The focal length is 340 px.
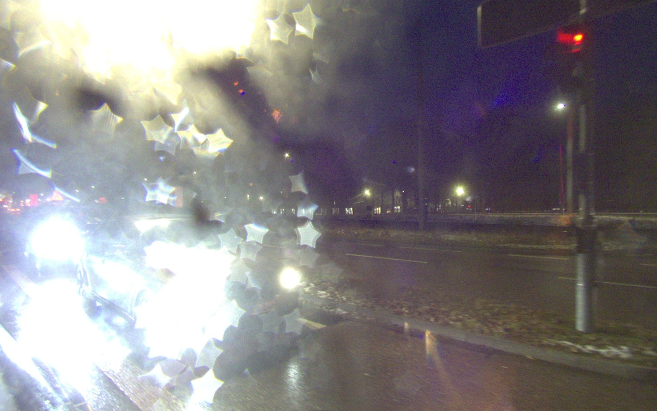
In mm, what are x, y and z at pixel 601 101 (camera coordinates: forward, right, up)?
(3441, 2800, 1001)

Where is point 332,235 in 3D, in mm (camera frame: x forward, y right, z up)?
(17045, 438, -1533)

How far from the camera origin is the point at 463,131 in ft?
168

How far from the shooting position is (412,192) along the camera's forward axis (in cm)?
5132

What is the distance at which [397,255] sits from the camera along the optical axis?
436 inches

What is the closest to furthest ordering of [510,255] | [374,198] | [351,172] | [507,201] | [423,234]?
1. [510,255]
2. [423,234]
3. [507,201]
4. [374,198]
5. [351,172]

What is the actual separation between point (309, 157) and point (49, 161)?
42778 mm

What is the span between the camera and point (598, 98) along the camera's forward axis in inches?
137

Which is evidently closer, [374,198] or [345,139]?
[374,198]

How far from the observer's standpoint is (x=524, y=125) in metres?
49.6

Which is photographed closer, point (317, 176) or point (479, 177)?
point (479, 177)

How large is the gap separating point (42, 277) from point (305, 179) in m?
55.9

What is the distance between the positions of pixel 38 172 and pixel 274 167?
55.0 meters

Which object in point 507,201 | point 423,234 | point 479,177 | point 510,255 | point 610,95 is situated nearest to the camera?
point 610,95

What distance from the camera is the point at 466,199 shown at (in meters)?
48.1

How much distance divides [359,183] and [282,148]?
16.7 metres

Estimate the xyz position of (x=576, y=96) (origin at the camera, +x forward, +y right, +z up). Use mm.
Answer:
(3735, 2772, 1145)

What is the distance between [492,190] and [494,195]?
1.64 m

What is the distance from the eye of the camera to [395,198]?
5283 cm

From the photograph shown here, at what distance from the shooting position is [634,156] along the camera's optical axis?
3777 cm

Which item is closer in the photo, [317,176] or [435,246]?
[435,246]

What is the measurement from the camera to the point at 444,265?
895 centimetres

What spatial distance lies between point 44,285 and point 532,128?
58.4 meters
